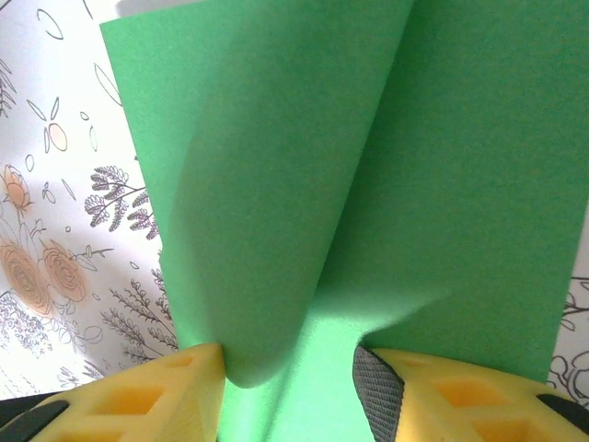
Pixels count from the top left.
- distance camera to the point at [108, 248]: 5 inches
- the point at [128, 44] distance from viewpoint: 3 inches
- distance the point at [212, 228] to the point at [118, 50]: 2 inches
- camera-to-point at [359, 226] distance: 3 inches
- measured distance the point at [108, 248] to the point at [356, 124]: 4 inches
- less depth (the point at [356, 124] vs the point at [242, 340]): The point at [356, 124]
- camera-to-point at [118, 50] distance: 3 inches
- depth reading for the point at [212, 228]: 3 inches
